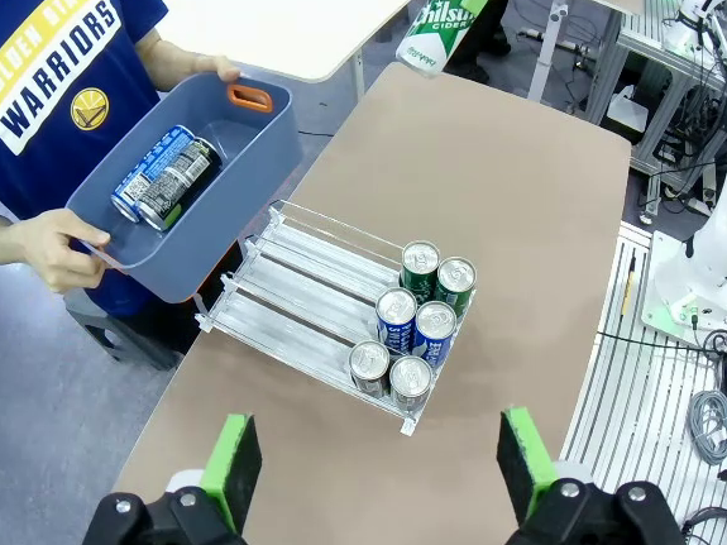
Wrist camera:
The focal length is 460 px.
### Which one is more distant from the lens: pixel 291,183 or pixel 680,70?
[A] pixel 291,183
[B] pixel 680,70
[A] pixel 291,183

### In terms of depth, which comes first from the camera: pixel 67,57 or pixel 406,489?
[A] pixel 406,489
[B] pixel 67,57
[B] pixel 67,57

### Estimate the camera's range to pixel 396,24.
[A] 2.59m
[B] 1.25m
[A] 2.59m

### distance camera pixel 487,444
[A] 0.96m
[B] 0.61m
[B] 0.61m

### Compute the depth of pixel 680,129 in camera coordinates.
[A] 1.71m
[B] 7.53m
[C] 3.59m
[A] 1.71m

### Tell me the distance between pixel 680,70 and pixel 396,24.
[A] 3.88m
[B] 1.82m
[B] 1.82m

